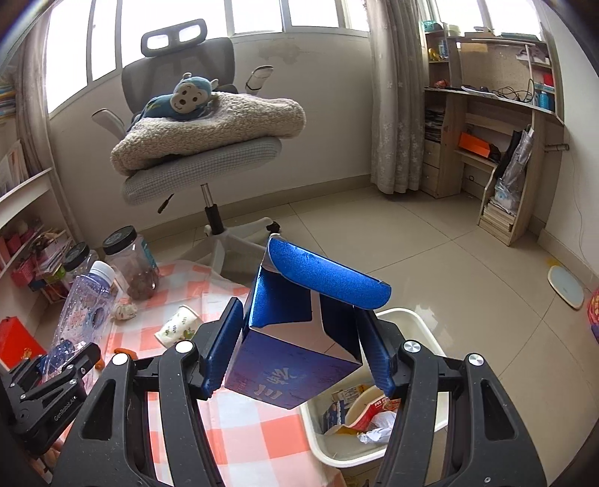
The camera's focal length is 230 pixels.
Q1. Measure how much further back the white trash bin at x=419, y=321 is relative to the open blue carton at x=303, y=338. (Unit: mm) A rough figure will do.
A1. ~243 millimetres

Q2. Estimate the camera's range to the tipped paper cup at x=176, y=324. (Unit: mm) A rough figure will do.
A2. ~325 millimetres

Q3. What's the straight distance from the white trash bin at x=419, y=321 over to the tipped paper cup at x=176, y=324, in mm? A rough figure will do.
A3. ~402 millimetres

Q4. Point x=221, y=143 closer than 900 millimetres to the lens?
A4. yes

